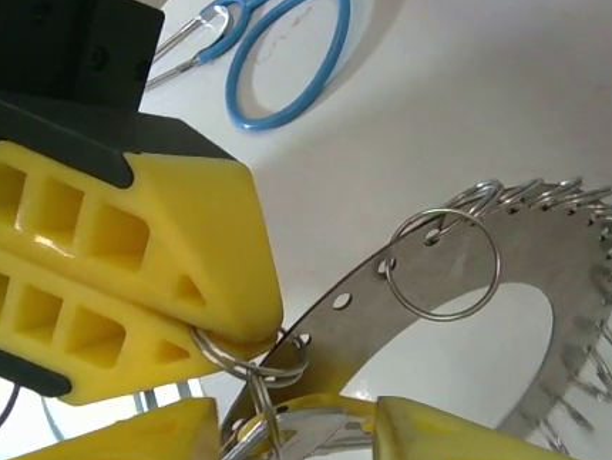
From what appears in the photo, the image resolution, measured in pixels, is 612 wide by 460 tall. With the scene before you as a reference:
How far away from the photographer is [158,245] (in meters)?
0.095

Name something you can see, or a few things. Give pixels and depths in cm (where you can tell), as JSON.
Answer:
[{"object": "small split ring", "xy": [249, 359]}, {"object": "yellow-headed key", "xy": [335, 410]}, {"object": "keyring", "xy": [497, 268]}, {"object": "blue stethoscope", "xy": [292, 39], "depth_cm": 42.3}]

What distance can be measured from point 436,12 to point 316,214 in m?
0.146

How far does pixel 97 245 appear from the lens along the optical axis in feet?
0.320

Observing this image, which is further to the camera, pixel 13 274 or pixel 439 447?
pixel 13 274

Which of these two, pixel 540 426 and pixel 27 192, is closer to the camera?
pixel 27 192

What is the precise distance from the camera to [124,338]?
109 mm

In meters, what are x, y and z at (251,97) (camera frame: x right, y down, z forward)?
(-0.042, -0.102, 0.428)

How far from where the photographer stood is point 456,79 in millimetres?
321

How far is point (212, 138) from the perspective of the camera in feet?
1.441

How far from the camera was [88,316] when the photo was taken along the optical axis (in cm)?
10.2

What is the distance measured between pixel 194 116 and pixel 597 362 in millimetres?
351

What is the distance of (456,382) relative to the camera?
0.852ft

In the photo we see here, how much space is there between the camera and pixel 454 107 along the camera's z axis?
0.315m

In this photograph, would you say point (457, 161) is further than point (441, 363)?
Yes

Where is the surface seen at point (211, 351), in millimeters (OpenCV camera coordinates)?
(-17, 21, 97)

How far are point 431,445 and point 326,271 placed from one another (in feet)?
0.829
